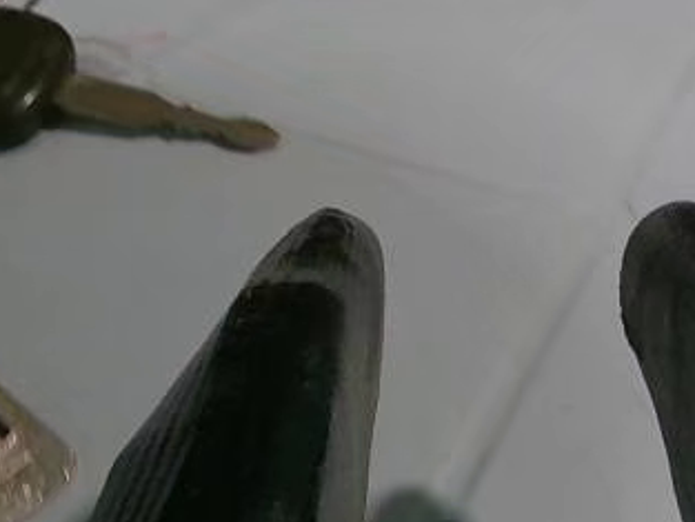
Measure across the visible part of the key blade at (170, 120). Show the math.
Physical size ≈ 4.5 cm
Edges: (58, 92), (274, 146)
Apparent size = √((274 - 58)² + (146 - 92)²) = 223 px
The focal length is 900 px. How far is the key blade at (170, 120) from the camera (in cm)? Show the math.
Depth = focal length × physical size / apparent size = 900 × 4.5 / 223 = 18.2 cm
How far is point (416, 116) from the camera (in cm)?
20.0
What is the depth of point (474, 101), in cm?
20.9
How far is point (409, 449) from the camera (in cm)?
13.4
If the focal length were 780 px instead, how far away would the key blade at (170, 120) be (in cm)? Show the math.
Depth = focal length × physical size / apparent size = 780 × 4.5 / 223 = 15.7 cm
